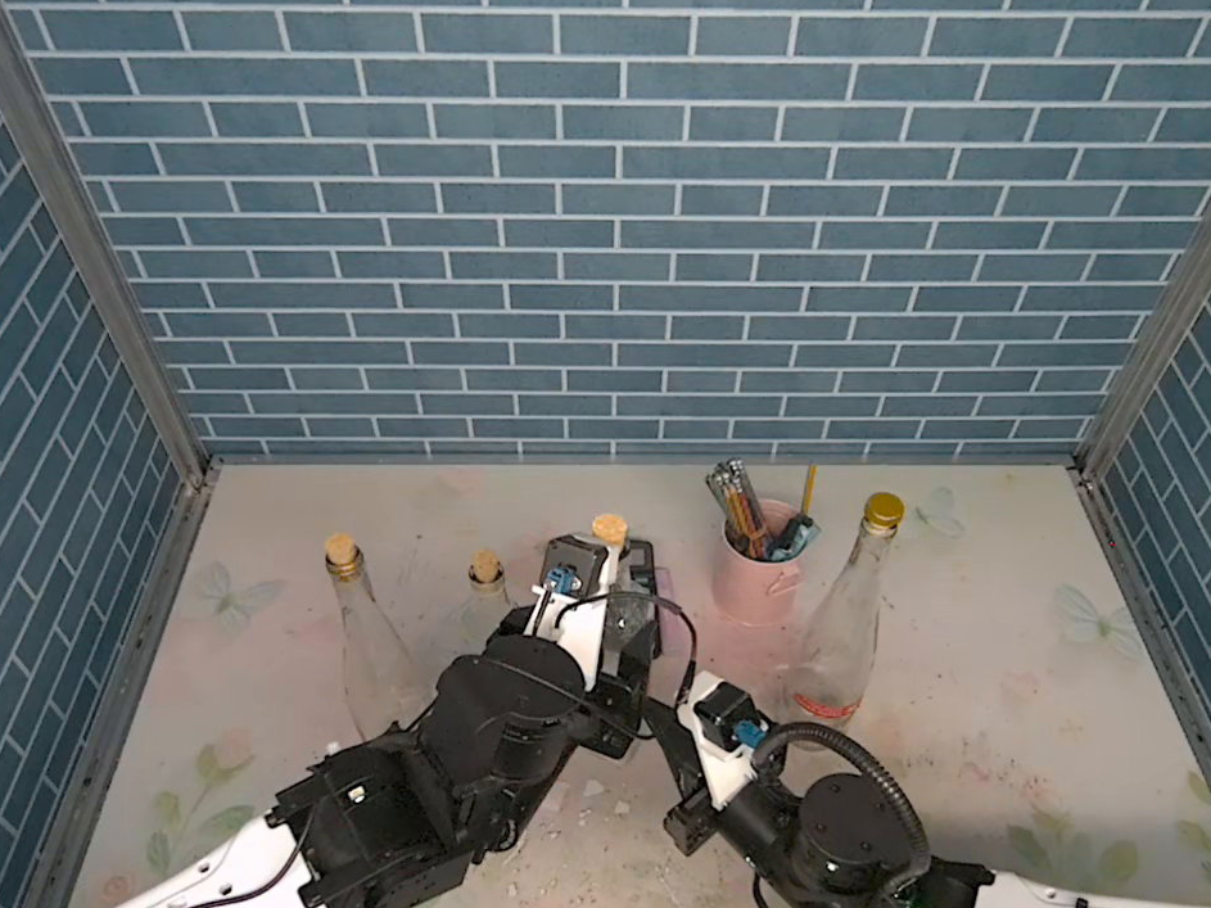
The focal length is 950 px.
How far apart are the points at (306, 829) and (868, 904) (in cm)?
32.0
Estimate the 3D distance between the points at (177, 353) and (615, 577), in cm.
80.0
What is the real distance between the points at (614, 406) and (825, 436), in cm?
28.3
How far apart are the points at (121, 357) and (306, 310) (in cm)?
22.7
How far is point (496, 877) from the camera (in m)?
0.89
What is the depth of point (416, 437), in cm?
125.1
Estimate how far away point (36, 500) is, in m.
0.93
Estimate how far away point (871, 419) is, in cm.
123.3
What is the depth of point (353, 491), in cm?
121.3
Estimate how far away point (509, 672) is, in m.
0.47
